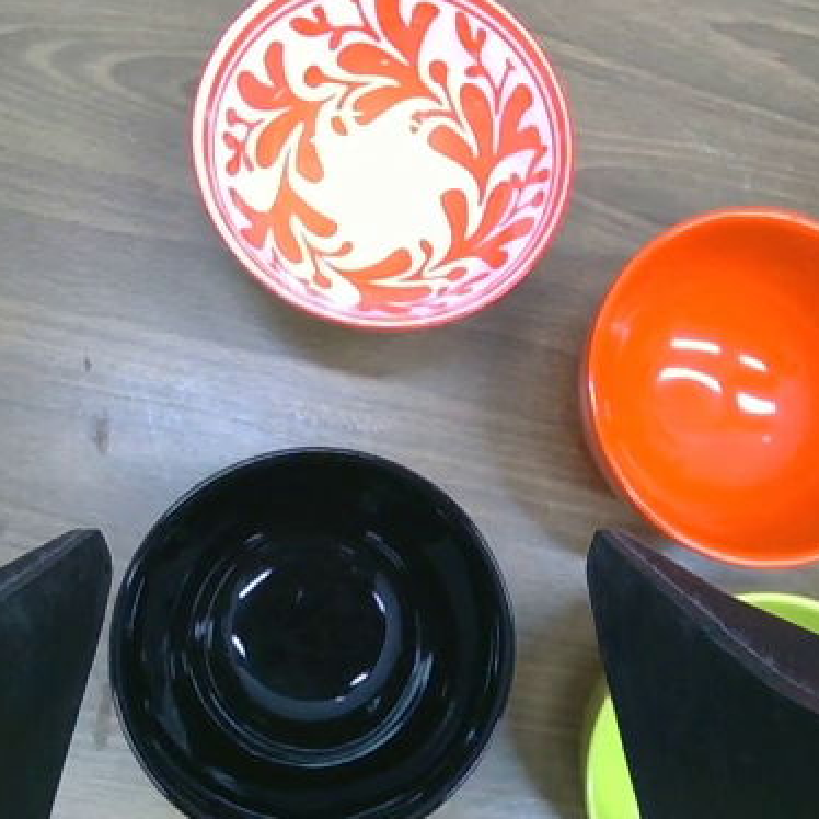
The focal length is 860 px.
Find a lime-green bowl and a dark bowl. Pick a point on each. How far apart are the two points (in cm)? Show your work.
Lime-green bowl: at (612, 811), depth ~ 27.5 cm
Dark bowl: at (312, 636), depth ~ 28.0 cm
Difference in the image plane ~ 11.2 cm
Depth difference = 28.0 - 27.5 = 0.5 cm
Distance = sqrt(difference in the image plane**2 + depth difference**2) = sqrt(11.2**2 + 0.5**2) = 11.2 cm
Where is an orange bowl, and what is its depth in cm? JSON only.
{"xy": [758, 373], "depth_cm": 29.2}
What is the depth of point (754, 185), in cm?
32.8
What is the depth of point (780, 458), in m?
0.288
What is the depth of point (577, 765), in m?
0.302
